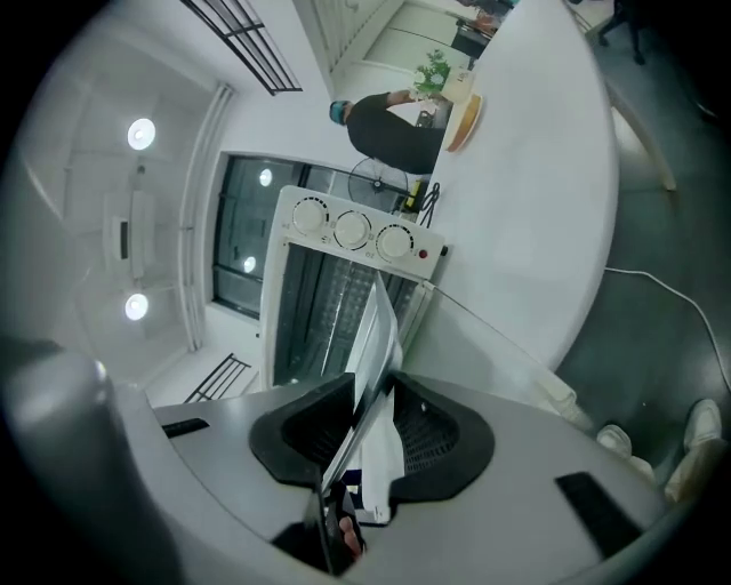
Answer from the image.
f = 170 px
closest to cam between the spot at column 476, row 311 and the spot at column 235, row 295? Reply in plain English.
For the spot at column 476, row 311 versus the spot at column 235, row 295, closer to the camera is the spot at column 476, row 311.
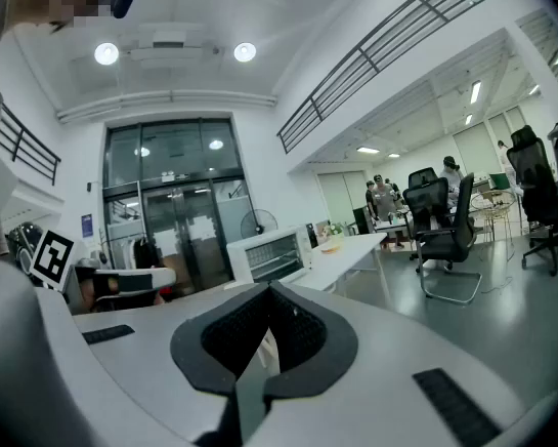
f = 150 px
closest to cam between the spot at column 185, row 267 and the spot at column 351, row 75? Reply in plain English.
For the spot at column 185, row 267 versus the spot at column 351, row 75, closer to the camera is the spot at column 351, row 75.
